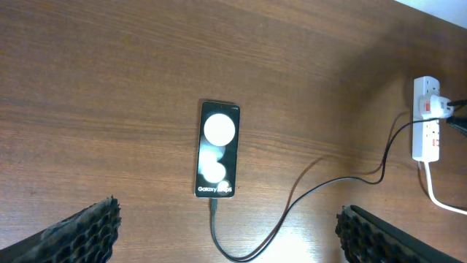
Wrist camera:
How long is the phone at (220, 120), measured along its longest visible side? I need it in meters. That's around 0.166 meters.
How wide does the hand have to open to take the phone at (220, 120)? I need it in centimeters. I'd estimate 6.8 centimeters.
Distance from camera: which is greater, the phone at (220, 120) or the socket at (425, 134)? Farther: the socket
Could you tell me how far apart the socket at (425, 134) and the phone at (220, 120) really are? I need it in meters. 0.499 meters or so.
